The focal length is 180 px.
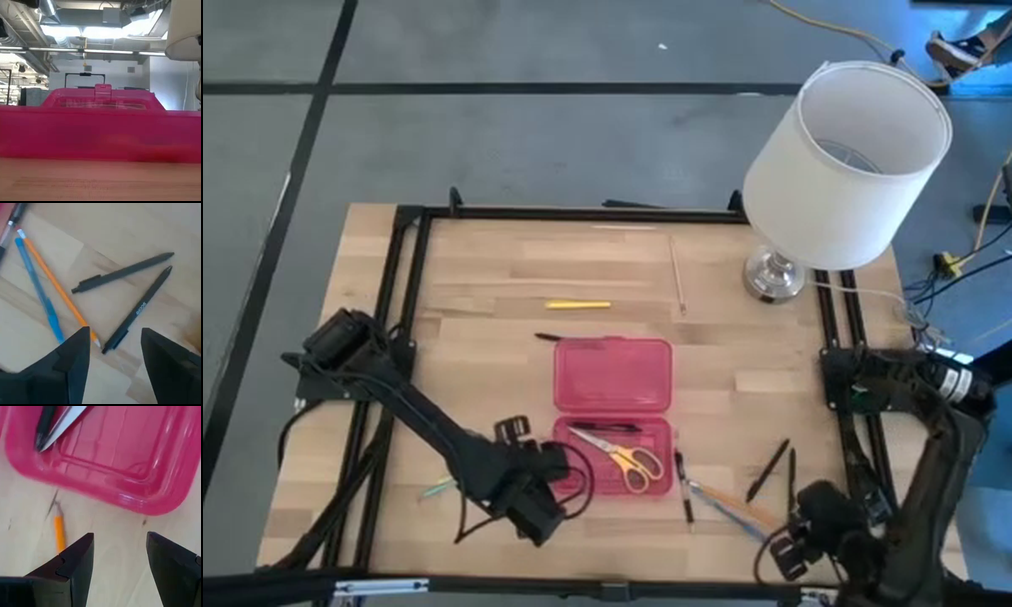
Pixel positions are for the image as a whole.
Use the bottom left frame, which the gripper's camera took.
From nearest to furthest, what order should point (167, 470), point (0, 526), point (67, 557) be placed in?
point (67, 557), point (167, 470), point (0, 526)

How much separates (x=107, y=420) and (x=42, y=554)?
0.461ft

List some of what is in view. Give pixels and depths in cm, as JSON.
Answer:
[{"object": "orange pencil", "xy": [60, 531], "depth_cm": 17.0}]

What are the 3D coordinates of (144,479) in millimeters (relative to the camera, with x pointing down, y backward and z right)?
(-24, -160, 39)

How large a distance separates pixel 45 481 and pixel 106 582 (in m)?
0.112

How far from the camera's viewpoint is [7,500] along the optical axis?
0.178 m

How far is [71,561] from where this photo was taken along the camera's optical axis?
0.225 ft

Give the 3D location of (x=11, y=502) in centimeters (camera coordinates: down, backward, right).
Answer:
(-0.4, -17.8, -8.9)

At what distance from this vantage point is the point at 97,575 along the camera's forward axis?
6.76 inches

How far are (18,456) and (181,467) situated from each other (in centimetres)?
15.0

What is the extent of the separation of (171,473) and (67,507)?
0.321 ft

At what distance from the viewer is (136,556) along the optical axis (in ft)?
0.544

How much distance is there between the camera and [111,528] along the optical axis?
167mm

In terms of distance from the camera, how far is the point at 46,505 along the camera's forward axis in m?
0.173

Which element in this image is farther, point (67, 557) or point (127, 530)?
point (127, 530)

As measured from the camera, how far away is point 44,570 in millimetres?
62

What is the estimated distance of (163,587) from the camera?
0.082m

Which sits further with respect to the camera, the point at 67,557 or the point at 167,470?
the point at 167,470
